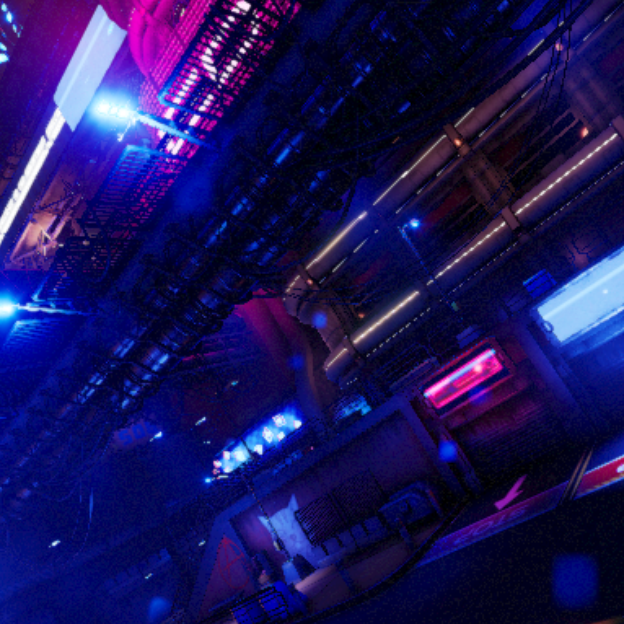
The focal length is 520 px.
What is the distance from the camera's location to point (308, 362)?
131ft

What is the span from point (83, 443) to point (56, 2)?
39389mm

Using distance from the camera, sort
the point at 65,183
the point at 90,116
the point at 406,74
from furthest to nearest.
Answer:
the point at 65,183 → the point at 90,116 → the point at 406,74

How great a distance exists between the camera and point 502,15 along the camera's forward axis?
42.2ft

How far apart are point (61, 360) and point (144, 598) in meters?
24.0

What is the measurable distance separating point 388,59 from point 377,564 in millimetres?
14827

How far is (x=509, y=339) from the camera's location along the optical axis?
1732cm

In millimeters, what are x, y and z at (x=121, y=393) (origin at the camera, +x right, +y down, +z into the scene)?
(-7575, 3474, 22026)

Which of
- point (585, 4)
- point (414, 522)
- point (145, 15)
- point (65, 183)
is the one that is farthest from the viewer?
point (65, 183)

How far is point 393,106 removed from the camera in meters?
14.3

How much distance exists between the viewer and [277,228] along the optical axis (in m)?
16.9

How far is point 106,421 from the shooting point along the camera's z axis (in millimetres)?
22669

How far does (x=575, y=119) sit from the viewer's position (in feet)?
69.5

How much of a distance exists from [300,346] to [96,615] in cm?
2315

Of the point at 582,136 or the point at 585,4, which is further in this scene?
the point at 582,136

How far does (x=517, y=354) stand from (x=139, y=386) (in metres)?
14.9

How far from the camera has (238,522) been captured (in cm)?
2601

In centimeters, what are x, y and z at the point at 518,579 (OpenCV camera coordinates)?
(391, 505, 888)

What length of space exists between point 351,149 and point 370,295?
44.8ft

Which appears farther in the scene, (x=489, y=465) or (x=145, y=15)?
(x=145, y=15)

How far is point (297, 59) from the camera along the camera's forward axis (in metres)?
13.4

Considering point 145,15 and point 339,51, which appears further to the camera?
point 145,15

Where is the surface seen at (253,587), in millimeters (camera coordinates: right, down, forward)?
(-2907, 14077, 25490)
